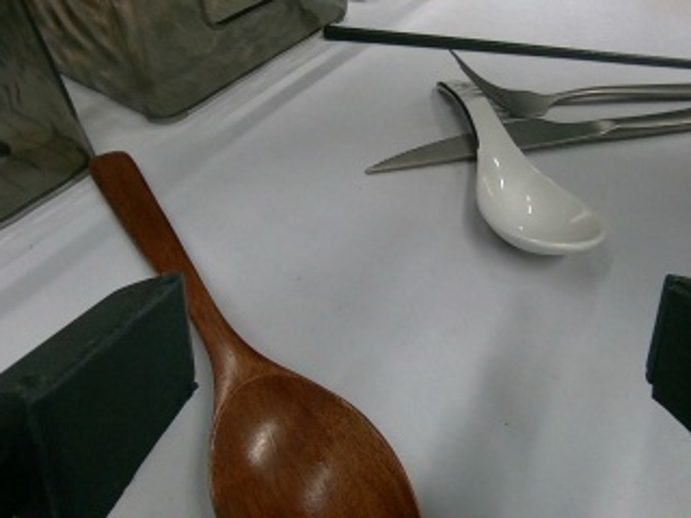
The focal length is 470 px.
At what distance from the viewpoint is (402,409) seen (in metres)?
0.136

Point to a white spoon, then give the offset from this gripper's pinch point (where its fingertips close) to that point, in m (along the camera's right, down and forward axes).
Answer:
(532, 203), offset (0.055, -0.029, 0.064)

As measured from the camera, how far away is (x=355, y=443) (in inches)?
4.68

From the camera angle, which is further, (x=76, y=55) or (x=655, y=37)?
(x=655, y=37)

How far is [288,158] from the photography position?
20.5 centimetres

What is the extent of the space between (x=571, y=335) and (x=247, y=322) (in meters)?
0.108

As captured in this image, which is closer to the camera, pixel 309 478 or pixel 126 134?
pixel 309 478

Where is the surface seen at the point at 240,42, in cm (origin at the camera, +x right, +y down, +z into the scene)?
(-4.9, -10.3, 22.5)

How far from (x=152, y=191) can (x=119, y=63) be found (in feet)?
0.187

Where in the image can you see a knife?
(568, 128)

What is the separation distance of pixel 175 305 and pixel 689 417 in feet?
0.284

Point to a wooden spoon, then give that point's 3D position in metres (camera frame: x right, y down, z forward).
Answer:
[288, 443], at (-0.014, 0.046, 0.118)

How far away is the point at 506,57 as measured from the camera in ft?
0.899

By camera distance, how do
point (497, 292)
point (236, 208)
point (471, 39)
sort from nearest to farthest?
point (497, 292)
point (236, 208)
point (471, 39)

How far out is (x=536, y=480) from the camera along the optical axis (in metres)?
0.124

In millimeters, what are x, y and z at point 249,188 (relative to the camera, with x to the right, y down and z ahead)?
(-38, -28, 192)

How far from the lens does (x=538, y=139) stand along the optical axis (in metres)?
0.218

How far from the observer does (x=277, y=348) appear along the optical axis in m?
0.148

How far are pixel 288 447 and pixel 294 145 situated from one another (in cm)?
13.6

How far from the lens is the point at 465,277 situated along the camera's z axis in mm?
168

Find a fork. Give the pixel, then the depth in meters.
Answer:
(612,96), 0.246 meters
